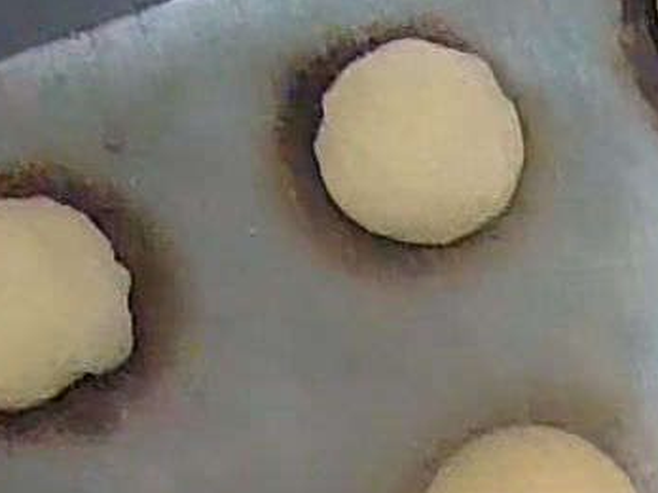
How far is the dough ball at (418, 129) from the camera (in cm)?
32.3
